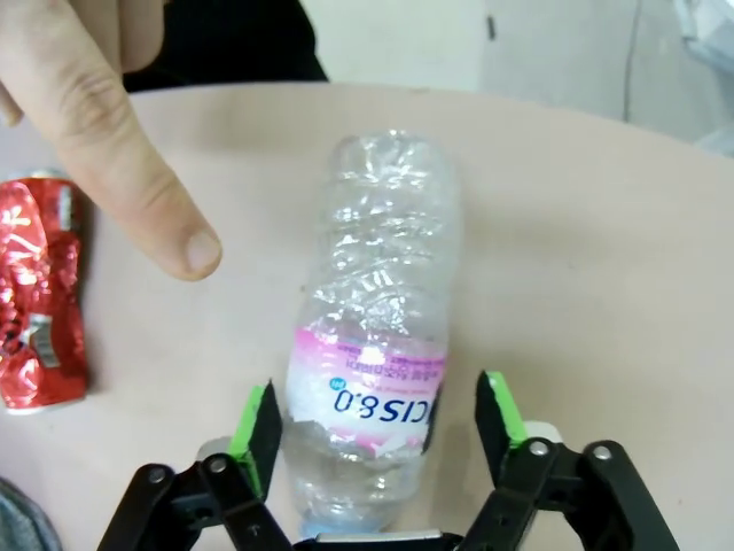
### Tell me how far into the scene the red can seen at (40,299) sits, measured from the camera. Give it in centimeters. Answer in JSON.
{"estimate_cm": 16.7}

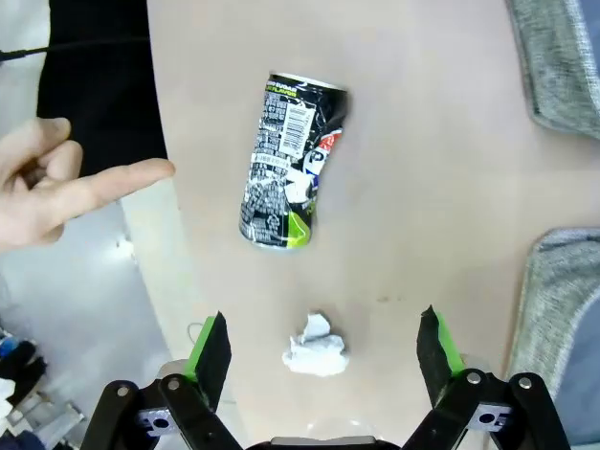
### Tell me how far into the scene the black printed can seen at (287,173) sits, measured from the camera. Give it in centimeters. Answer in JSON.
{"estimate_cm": 21.3}

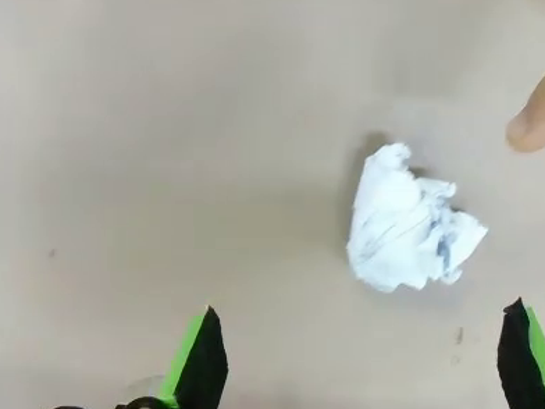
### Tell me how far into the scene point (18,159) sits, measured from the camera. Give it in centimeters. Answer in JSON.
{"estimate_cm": 19.7}

